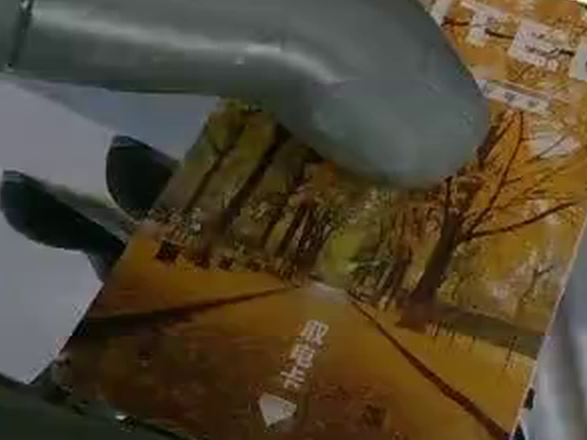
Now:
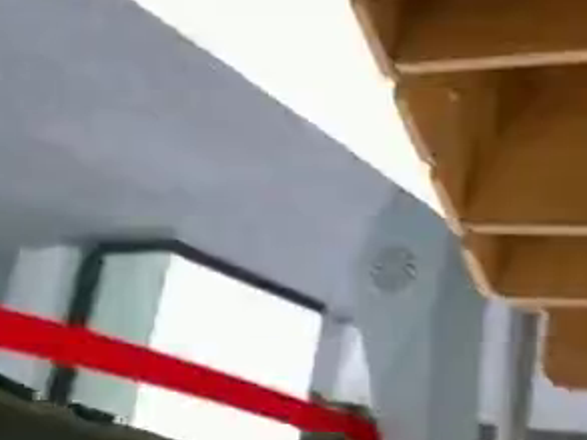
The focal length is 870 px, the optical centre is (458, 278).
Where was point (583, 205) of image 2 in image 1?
out of view
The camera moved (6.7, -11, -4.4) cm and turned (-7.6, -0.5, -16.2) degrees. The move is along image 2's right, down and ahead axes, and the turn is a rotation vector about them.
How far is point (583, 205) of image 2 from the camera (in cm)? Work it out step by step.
In image 1: out of view, so can't triangulate
Depth ≈ 21.7 cm
